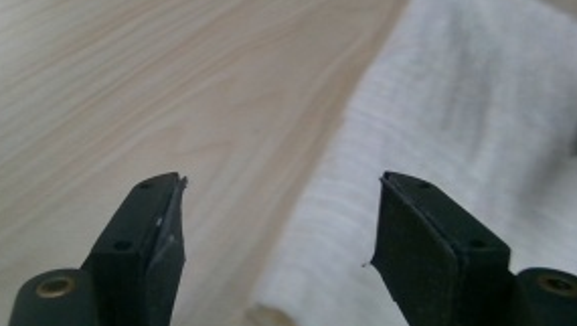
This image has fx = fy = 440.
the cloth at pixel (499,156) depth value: 22.6 cm
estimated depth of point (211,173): 17.5 cm
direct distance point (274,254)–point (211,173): 4.1 cm
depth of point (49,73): 17.9 cm
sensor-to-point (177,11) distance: 22.3 cm
